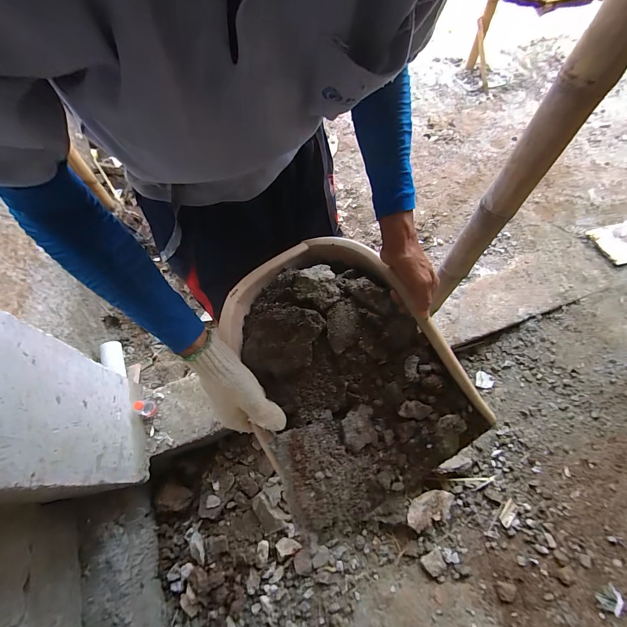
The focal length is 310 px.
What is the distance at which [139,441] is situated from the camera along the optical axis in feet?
3.445

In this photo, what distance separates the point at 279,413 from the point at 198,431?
2.700 feet

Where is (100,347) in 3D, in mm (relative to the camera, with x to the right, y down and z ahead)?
(-962, 155, 1392)

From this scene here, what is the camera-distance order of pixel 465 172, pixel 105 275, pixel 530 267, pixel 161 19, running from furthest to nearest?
pixel 465 172, pixel 530 267, pixel 105 275, pixel 161 19

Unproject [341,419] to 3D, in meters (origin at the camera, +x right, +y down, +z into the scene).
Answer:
(0.044, 0.165, 0.477)

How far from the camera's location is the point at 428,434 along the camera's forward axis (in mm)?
480

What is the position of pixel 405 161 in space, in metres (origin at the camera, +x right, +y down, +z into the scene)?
(0.127, -0.209, 0.424)

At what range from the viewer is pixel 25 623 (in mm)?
721

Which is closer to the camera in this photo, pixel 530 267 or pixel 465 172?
pixel 530 267

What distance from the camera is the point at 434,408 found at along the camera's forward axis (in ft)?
1.583

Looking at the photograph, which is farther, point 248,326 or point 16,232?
point 16,232

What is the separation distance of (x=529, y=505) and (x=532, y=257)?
1.071m

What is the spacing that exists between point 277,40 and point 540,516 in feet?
4.723

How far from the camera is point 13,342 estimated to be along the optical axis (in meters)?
0.661

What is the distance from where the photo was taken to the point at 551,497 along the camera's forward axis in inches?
41.76

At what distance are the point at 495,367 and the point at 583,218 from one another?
1.087 metres

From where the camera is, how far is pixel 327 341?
50.7 cm

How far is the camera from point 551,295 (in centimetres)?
135.9

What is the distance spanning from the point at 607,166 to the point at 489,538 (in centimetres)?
226.5

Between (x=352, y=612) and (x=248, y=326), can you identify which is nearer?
(x=248, y=326)

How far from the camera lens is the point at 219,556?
1080 millimetres

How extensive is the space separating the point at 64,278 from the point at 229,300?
1275 millimetres

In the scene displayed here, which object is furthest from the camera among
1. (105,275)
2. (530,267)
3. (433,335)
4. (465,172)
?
(465,172)
